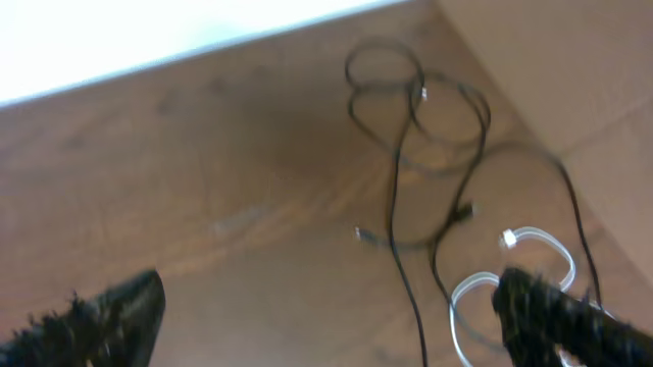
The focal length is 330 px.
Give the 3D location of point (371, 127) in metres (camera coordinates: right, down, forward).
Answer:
(0.079, -0.088, 0.538)

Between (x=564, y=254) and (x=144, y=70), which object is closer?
(x=564, y=254)

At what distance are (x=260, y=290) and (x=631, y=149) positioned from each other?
521 mm

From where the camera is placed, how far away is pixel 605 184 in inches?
18.91

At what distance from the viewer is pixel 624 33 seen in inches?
15.67

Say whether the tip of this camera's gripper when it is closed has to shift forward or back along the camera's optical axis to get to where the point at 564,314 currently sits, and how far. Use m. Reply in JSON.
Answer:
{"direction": "back", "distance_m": 0.025}

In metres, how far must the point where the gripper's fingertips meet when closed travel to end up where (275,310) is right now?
0.36

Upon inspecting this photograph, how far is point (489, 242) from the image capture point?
0.48 m

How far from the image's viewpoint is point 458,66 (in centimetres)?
60.5

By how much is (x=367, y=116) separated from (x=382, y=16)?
0.24 m

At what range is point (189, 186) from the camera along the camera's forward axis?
0.48m

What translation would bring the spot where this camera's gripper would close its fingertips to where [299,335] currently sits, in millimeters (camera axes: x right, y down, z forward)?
(-30, 157, 316)

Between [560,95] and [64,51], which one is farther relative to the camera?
[560,95]

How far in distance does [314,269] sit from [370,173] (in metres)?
0.17

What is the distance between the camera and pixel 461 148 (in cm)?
53.7

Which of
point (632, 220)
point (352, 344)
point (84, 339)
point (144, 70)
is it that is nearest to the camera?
point (84, 339)

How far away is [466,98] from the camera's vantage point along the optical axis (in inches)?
22.73

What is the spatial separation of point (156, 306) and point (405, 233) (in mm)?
417

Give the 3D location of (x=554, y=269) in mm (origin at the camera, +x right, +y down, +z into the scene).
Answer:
(331, 126, 470)

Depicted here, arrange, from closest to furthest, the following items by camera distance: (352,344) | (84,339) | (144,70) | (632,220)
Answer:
(84,339) → (352,344) → (632,220) → (144,70)

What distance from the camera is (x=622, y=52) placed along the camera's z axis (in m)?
0.41

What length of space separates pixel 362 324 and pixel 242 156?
29.1 centimetres

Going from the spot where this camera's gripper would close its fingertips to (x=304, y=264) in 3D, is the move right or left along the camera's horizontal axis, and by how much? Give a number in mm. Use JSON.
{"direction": "left", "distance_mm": 25}

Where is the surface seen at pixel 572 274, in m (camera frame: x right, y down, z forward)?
(0.357, 0.133, 0.469)

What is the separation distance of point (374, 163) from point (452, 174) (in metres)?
0.12

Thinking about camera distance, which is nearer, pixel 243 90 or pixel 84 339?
pixel 84 339

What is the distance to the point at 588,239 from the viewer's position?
1.617 feet
